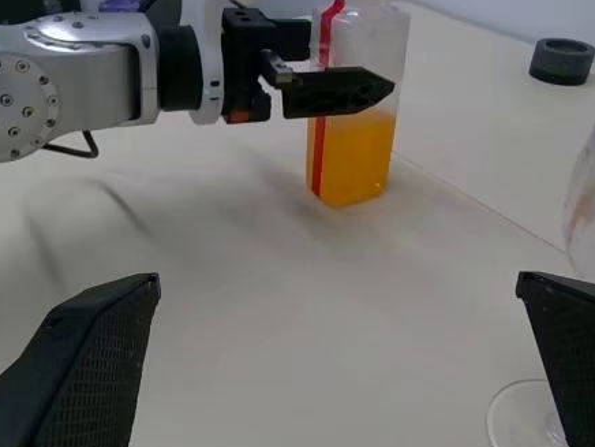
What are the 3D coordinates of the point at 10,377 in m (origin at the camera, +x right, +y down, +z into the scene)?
(-0.034, 0.018, 0.062)

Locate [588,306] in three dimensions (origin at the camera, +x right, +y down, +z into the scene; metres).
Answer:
(0.044, 0.013, 0.081)

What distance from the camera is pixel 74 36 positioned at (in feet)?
0.892

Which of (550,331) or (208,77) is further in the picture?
(208,77)

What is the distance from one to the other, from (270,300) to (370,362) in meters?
0.067

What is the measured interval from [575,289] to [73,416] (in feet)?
0.253

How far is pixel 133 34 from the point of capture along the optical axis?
0.935 ft

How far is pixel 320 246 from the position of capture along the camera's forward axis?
13.40 inches

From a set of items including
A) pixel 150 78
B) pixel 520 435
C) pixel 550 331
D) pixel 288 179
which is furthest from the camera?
pixel 288 179

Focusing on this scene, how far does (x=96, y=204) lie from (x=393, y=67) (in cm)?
22.0

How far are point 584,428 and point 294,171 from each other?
348mm

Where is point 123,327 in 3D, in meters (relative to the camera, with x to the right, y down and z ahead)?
(-0.027, 0.016, 0.082)

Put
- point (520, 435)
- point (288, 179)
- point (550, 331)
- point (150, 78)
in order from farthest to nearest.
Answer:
point (288, 179) → point (150, 78) → point (520, 435) → point (550, 331)

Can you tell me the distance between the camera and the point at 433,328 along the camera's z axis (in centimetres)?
28.4

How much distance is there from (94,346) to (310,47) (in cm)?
28.8

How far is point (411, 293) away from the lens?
1.008ft

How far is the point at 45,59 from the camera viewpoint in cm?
25.9

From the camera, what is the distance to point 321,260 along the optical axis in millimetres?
330

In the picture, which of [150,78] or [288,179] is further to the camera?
[288,179]

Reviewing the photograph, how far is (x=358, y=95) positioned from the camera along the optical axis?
0.333 metres

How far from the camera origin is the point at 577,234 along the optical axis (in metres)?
0.169

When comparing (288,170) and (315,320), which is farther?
(288,170)

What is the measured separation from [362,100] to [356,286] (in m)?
0.116
